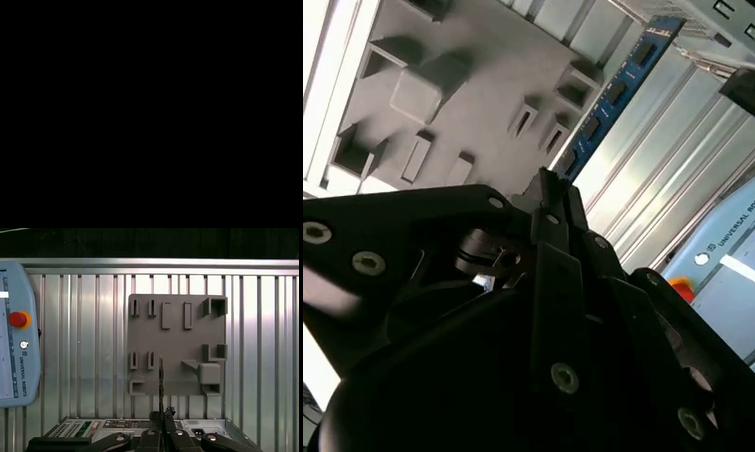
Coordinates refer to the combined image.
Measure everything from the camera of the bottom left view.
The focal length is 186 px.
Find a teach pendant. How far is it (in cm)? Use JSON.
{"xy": [16, 335], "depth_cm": 36.5}
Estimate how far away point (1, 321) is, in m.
0.37
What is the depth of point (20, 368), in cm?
36.6
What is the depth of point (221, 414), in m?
0.40
